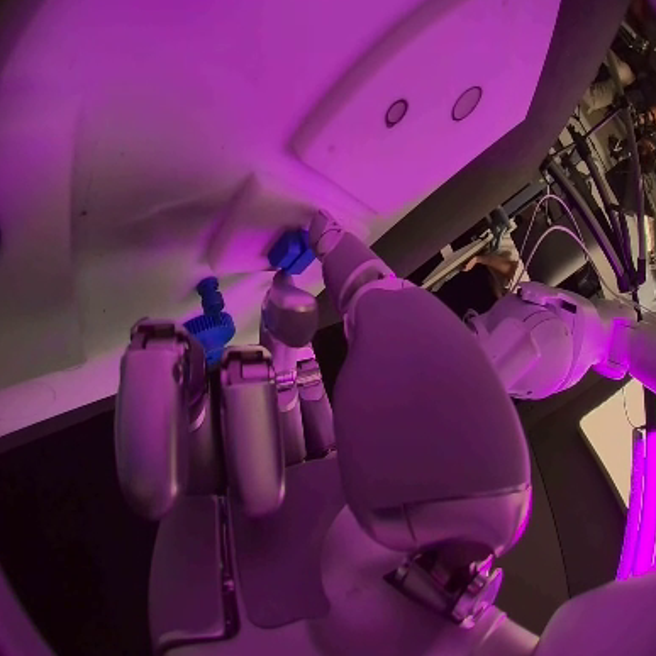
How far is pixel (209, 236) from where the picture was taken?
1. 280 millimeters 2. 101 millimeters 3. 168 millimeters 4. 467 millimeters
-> 2.
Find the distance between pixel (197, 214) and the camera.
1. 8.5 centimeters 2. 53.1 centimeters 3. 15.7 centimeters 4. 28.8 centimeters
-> 1.
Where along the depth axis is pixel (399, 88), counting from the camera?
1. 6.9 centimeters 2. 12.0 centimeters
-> 1.
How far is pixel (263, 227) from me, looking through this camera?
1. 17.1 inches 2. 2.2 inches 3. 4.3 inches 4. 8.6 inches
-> 3.
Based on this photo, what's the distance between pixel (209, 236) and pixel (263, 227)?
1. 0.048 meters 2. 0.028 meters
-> 2.
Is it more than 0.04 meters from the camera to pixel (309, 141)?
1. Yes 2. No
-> 1.
